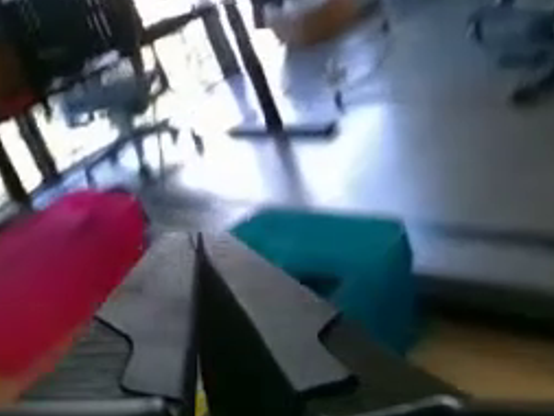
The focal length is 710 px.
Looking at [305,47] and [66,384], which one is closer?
[66,384]

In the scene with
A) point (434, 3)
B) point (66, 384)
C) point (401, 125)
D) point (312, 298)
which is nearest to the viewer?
point (66, 384)

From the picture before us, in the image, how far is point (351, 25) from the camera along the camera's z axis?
534.3cm

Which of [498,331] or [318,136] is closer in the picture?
[498,331]

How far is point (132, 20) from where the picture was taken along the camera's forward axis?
2.658m

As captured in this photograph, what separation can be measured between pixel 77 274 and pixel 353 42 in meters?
4.590

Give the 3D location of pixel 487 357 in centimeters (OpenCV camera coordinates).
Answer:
(10.5, 7.6, 40.4)

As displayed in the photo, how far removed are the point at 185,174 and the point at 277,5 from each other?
1980 millimetres

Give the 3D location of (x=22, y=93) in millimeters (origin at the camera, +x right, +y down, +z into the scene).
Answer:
(-943, -426, 2511)

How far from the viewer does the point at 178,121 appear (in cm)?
438.0

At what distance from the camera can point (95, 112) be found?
3.898 m

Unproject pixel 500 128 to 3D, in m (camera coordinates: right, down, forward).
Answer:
(0.849, -0.320, 2.954)

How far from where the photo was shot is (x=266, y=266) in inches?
3.58

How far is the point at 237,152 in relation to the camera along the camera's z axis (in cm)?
378.4

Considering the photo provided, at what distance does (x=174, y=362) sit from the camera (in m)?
0.066

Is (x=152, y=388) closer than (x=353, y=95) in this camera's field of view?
Yes

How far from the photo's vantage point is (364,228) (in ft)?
1.445

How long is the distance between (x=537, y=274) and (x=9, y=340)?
173.4 cm

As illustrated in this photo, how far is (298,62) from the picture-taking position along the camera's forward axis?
195.25 inches

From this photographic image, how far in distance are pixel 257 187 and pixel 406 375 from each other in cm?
322.9

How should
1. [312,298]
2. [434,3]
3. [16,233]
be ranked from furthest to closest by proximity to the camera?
1. [434,3]
2. [16,233]
3. [312,298]

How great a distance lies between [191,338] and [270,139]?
373.2 centimetres

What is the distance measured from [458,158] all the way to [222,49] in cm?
213.5
